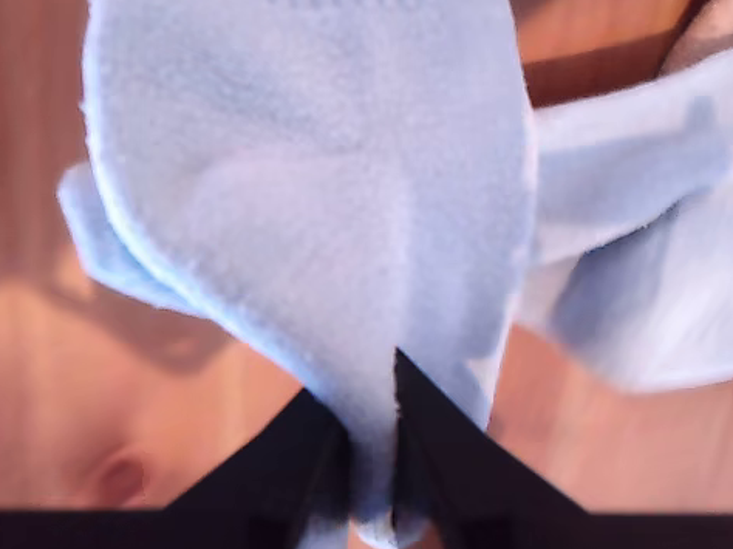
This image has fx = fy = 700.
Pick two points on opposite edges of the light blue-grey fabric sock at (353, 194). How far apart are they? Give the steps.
Physical size ≈ 8.7 cm
Opposite edges: (75, 168), (532, 212)
Size in the image = √((532 - 75)² + (212 - 168)²) = 459 px
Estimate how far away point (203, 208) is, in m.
0.107
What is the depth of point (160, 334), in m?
0.153
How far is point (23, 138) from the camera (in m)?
0.132
